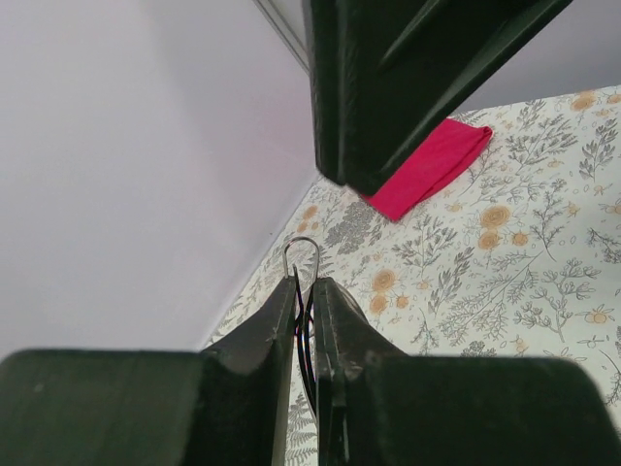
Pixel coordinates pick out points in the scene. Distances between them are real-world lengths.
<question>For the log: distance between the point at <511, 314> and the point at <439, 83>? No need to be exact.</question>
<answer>about 395 mm</answer>
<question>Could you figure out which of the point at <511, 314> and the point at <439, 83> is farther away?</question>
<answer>the point at <511, 314></answer>
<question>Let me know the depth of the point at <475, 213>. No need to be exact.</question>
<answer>about 548 mm</answer>
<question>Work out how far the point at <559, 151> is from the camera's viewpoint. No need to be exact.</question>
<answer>about 522 mm</answer>
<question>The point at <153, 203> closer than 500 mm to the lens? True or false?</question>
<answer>false</answer>
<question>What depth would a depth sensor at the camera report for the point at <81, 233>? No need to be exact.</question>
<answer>about 640 mm</answer>
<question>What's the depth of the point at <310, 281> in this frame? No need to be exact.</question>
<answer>about 687 mm</answer>
